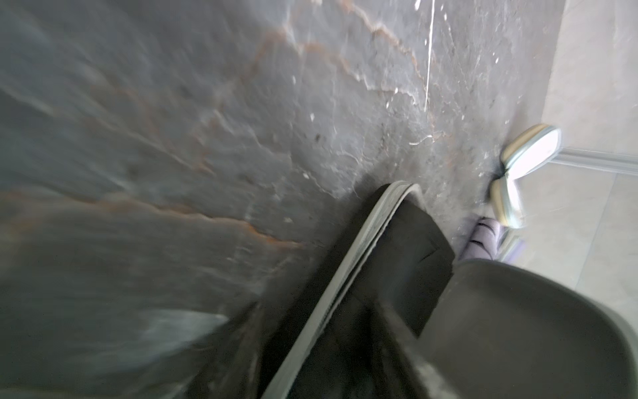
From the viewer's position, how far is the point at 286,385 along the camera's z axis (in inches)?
2.99

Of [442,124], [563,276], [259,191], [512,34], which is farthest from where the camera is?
[563,276]

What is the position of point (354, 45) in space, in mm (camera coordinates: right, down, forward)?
(15, -57, 94)

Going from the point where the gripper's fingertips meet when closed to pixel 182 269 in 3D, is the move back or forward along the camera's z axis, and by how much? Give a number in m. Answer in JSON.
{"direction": "back", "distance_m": 0.024}

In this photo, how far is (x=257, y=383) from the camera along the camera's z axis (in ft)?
0.256

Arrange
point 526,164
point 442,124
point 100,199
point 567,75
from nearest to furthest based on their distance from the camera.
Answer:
1. point 100,199
2. point 442,124
3. point 526,164
4. point 567,75

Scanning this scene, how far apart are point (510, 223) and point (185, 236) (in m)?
0.425

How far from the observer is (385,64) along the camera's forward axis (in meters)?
0.110

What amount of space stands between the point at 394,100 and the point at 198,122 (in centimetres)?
10.1

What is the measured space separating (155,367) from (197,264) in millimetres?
34

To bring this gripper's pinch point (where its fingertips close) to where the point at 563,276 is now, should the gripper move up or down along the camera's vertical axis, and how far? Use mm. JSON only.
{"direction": "down", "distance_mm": 166}

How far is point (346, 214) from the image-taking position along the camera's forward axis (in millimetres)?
121

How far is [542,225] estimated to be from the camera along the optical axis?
657mm

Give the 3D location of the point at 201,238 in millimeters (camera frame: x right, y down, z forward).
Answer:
(-38, 15, 72)

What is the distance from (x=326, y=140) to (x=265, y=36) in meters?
0.042

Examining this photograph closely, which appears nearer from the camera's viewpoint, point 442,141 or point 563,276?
point 442,141

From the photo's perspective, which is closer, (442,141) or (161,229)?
(161,229)

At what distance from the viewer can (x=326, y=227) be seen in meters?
0.112

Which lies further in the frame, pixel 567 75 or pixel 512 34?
pixel 567 75

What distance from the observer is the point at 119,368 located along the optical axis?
6.6 cm

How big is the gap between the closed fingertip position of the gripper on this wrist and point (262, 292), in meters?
0.026

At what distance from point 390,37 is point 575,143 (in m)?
0.887

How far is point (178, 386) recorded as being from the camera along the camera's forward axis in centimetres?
8.1

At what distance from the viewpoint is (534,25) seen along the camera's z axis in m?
0.283

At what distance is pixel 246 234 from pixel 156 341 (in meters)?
0.041

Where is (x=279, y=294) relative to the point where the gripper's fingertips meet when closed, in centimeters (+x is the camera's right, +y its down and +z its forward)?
(-1.8, -0.6, 0.7)

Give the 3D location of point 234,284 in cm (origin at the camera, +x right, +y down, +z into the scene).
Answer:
(-3.2, 3.3, 8.5)
